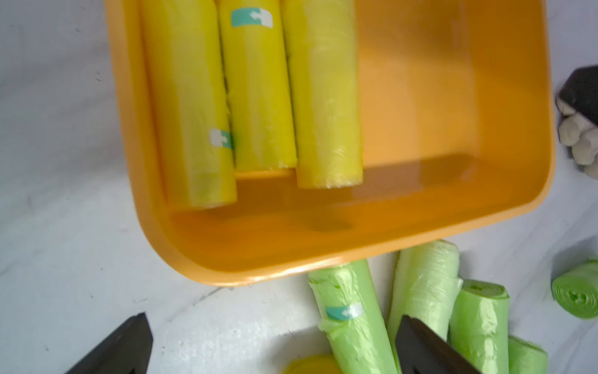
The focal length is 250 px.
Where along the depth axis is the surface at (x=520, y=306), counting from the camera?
Somewhere near 0.342 m.
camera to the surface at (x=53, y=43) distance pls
About 0.162 m from the camera.
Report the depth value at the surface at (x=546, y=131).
0.255 m, roughly.
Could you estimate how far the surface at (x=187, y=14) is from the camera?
The depth is 0.147 m.
